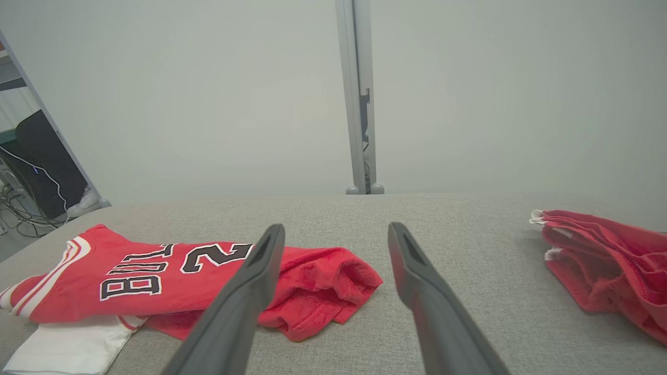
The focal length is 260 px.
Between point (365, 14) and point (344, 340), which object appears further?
point (365, 14)

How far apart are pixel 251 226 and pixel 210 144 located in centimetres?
50.1

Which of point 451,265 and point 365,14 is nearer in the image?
point 451,265

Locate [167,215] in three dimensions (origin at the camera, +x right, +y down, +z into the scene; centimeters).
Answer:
(-31.6, 1.3, 48.7)

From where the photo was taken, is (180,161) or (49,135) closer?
(180,161)

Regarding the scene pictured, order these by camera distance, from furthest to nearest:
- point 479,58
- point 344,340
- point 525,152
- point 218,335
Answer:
point 525,152 > point 479,58 > point 344,340 > point 218,335

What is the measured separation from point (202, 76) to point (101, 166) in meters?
0.56

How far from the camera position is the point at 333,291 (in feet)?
0.78

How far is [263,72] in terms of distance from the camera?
64.7 cm

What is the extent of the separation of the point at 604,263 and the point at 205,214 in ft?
1.76

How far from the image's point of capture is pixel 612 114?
0.56 metres

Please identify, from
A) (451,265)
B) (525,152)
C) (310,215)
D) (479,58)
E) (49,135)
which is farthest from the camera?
(49,135)

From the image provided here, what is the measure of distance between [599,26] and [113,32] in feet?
3.72

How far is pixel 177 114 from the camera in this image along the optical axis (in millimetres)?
741

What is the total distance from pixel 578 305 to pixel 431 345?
25.8 centimetres

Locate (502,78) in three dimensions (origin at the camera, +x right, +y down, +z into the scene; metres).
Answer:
(0.384, -0.294, 0.566)

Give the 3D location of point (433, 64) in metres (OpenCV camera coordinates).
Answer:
(0.230, -0.328, 0.579)

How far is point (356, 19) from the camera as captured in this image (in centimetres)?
56.4

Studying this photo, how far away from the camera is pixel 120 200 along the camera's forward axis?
0.96m

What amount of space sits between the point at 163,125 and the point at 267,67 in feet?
1.26

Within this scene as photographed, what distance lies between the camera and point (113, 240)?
1.180ft

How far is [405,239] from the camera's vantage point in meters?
0.09

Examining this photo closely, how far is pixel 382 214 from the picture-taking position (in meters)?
0.39
